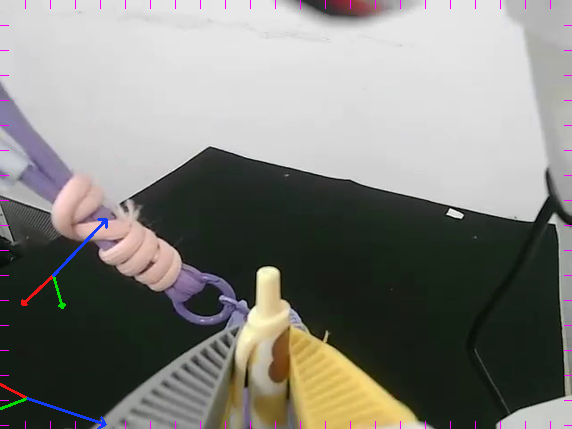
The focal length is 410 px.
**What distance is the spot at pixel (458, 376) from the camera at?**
13.7 inches

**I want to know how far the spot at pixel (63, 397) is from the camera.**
13.6 inches

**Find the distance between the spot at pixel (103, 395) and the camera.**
13.6 inches

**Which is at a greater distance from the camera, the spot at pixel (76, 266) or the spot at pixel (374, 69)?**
the spot at pixel (374, 69)

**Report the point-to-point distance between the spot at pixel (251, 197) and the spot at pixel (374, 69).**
9.4 inches

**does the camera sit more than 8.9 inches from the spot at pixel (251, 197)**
yes

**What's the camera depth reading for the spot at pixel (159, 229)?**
19.9 inches

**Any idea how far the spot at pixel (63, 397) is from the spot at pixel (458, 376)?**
13.2 inches

